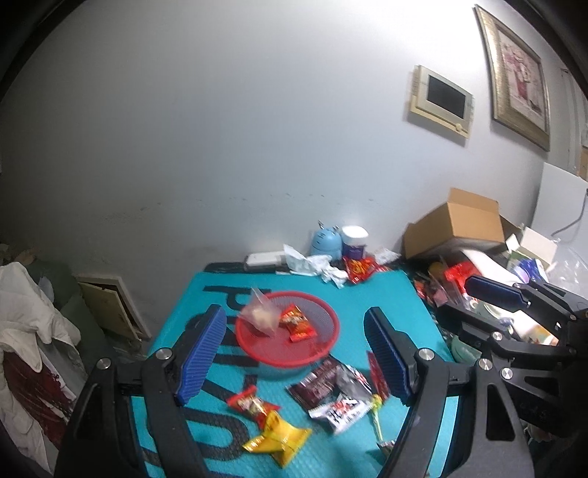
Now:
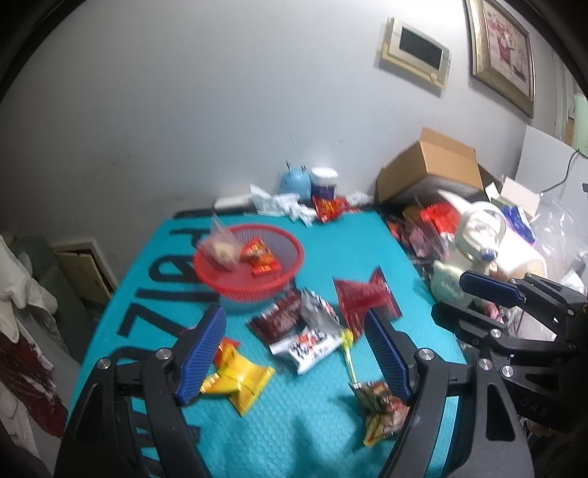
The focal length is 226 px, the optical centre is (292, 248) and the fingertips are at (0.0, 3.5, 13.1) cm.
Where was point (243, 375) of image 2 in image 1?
[286, 438]
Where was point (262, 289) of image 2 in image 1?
[298, 355]
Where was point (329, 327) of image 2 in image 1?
[361, 394]
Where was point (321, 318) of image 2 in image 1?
[355, 387]
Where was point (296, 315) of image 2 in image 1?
[332, 383]
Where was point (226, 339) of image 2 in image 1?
[268, 403]
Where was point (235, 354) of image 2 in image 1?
[278, 419]
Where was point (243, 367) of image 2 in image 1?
[286, 431]
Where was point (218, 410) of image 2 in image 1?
[261, 464]
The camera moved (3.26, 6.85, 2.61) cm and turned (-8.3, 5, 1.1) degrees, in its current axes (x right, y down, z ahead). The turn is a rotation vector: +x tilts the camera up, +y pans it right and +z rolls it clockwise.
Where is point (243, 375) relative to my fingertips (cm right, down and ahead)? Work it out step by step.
Same point in image 1: (286, 438)
Lens distortion: too large to triangulate
Estimated depth ≈ 22.0 cm
Right of the camera ≈ -5.5 cm
Down from the camera ≈ 14.3 cm
From the fingertips = (right, down, depth) − fingertips = (-5.5, 14.3, 22.0) − (0.0, 3.5, 13.1) = (-5.5, 10.8, 8.9) cm
Is that point where the fingertips would close? no
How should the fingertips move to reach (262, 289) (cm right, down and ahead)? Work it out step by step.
Same point in image 1: (298, 355)
Lens distortion: too large to triangulate
Estimated depth ≈ 30.0 cm
Right of the camera ≈ -4.1 cm
Down from the camera ≈ 5.6 cm
From the fingertips = (right, down, depth) − fingertips = (-4.1, 5.6, 30.0) − (0.0, 3.5, 13.1) = (-4.1, 2.1, 16.9) cm
Is that point where the fingertips would close? no
